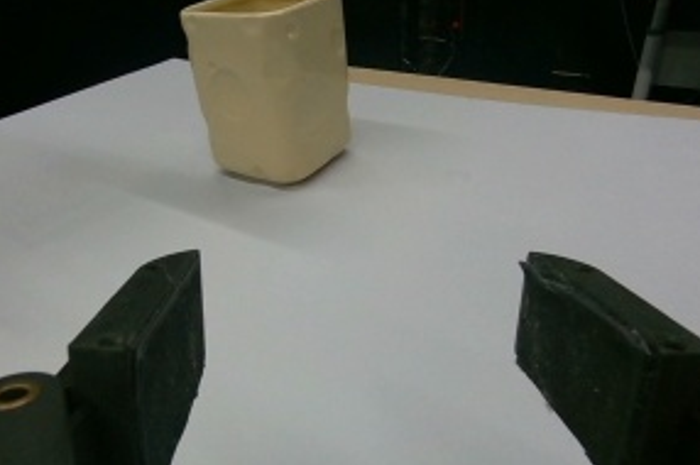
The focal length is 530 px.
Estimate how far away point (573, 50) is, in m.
1.741
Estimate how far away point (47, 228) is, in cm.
33.9
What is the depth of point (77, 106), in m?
0.547
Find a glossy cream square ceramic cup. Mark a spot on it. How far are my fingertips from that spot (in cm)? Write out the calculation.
Where the fingertips would meet: at (356, 294), depth ≈ 11.2 cm
Glossy cream square ceramic cup: at (263, 30), depth ≈ 28.7 cm
Ahead = object depth − fingertip depth = 28.7 − 11.2 = 17.5 cm
Right of the fingertips ≈ -3.6 cm
Down from the fingertips ≈ -13.0 cm
Total distance = √(ahead² + right² + down²) = √(17.5² + (-3.6)² + (-13.0)²) = 22.1 cm
